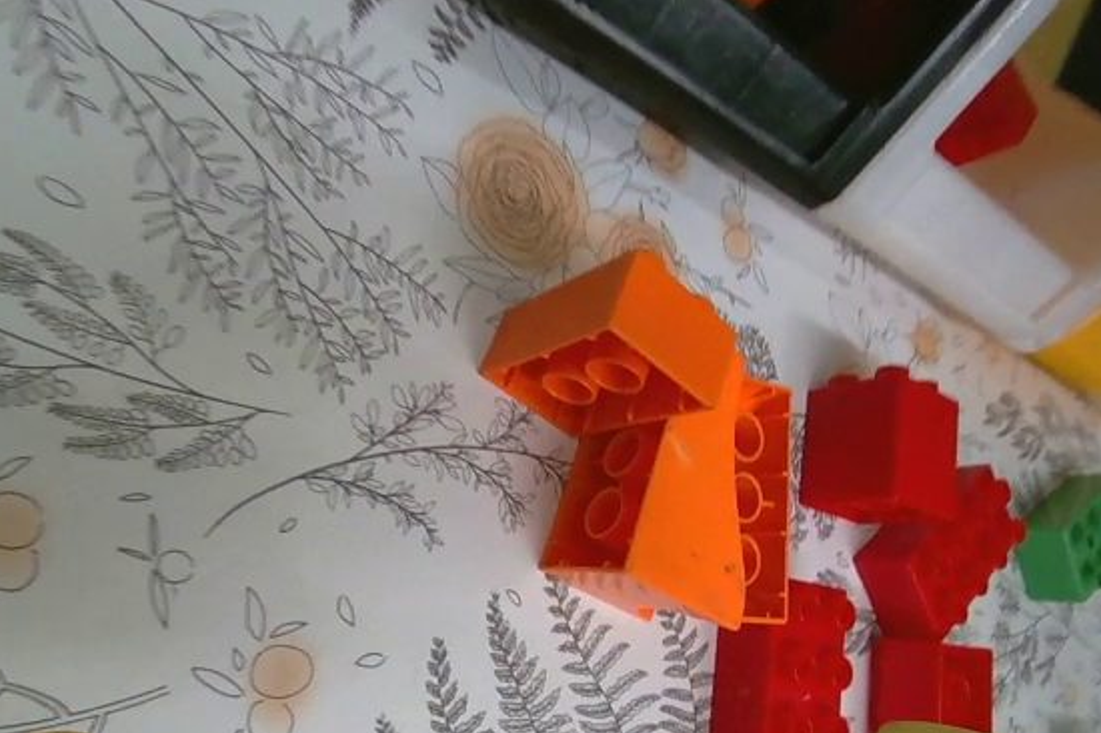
The side of the image the black container located at 793,91 must move toward to reach the smooth orange lego located at 615,347 is the left.
The vertical direction in the picture that takes the black container located at 793,91 to the smooth orange lego located at 615,347 is down.
